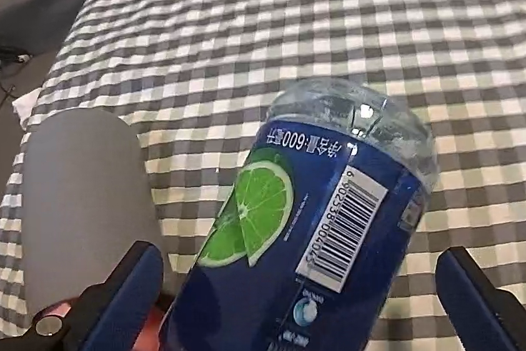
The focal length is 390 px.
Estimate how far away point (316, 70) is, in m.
0.222
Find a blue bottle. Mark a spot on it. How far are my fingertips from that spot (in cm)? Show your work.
Where the fingertips would meet: at (303, 248), depth ≈ 12.9 cm
Blue bottle: at (278, 305), depth ≈ 9.9 cm
Ahead = object depth - fingertip depth = 9.9 - 12.9 = -3.0 cm
Right of the fingertips ≈ -0.7 cm
Down from the fingertips ≈ 0.8 cm
Total distance = √(ahead² + right² + down²) = √((-3.0)² + (-0.7)² + 0.8²) = 3.2 cm
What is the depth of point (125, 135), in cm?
17.9
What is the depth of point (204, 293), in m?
0.107
